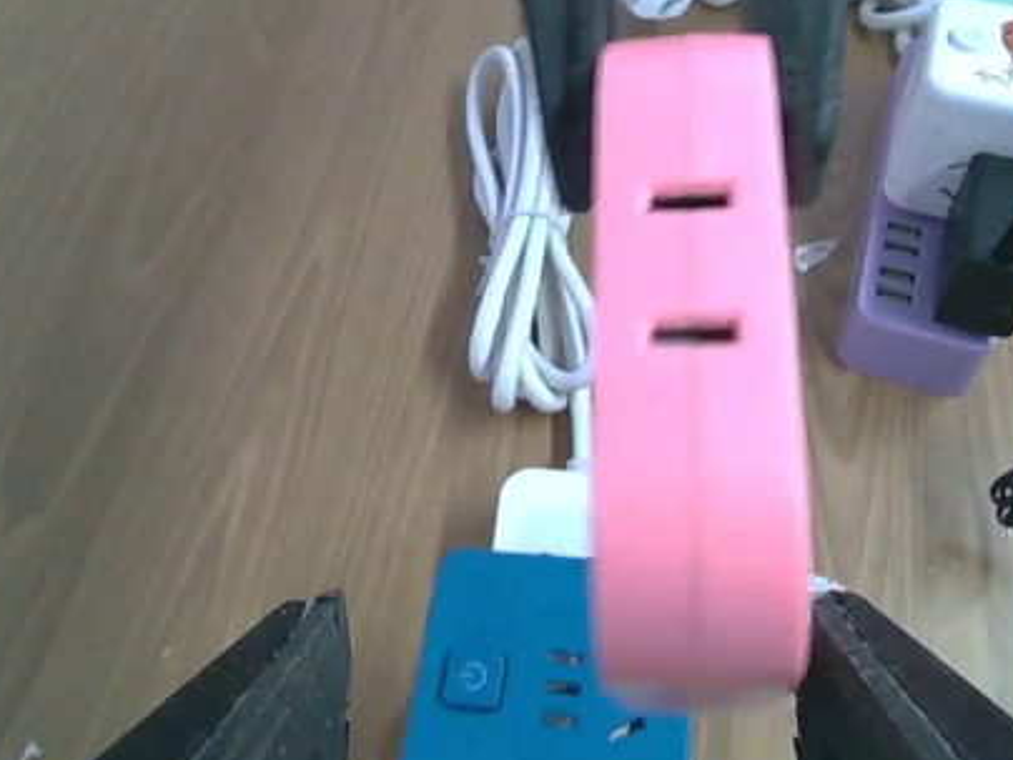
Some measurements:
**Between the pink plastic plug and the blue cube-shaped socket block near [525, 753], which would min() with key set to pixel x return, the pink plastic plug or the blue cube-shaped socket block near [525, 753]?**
the blue cube-shaped socket block

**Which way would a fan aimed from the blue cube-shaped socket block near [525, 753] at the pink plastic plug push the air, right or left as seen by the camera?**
right

